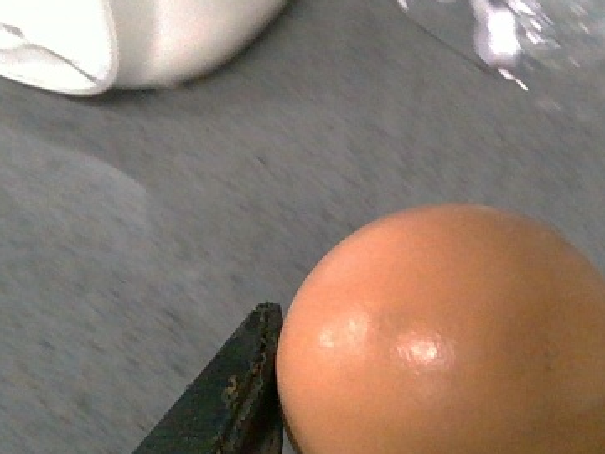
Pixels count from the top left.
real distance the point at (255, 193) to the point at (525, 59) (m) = 0.178
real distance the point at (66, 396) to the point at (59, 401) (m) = 0.003
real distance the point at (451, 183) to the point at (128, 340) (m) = 0.170
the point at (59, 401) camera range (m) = 0.272
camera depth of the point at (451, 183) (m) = 0.335
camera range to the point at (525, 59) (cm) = 37.5
